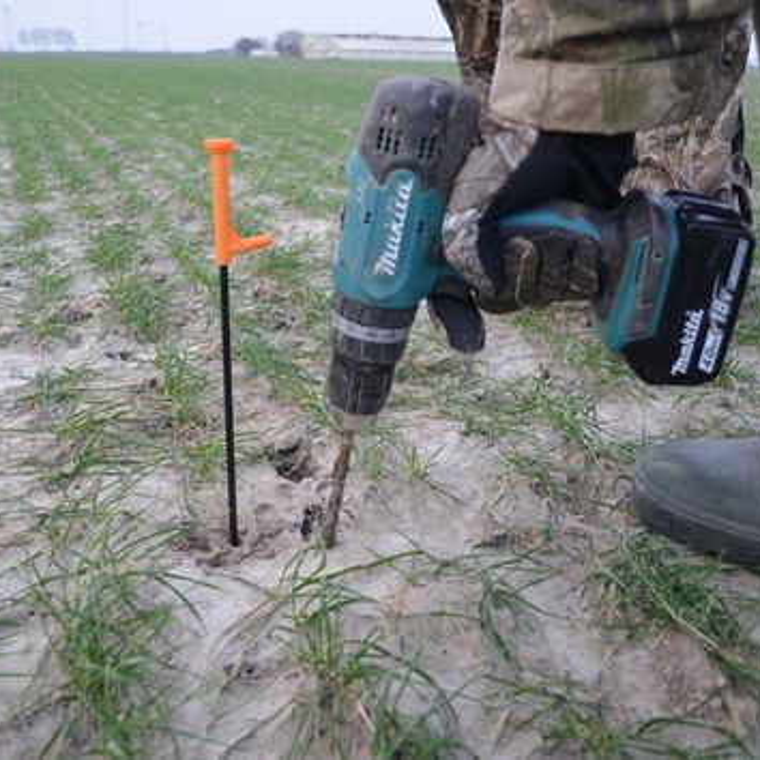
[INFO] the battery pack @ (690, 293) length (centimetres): 11
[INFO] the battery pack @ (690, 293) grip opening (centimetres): 7
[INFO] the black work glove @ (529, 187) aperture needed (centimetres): 11
